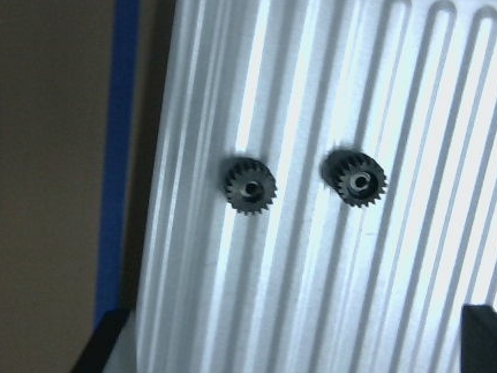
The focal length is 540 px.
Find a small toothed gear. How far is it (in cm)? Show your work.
Position in the image: (248, 178)
Opposite edges: (250, 158), (250, 213)
Span in pixels = 213 - 158 = 55 px
Real span ≈ 2.2 cm
Depth = focal length * real span / span in pixels = 540 * 2.2 / 55 = 21.6 cm
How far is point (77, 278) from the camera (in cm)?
23.5
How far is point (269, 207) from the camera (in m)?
0.237
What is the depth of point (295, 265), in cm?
24.4
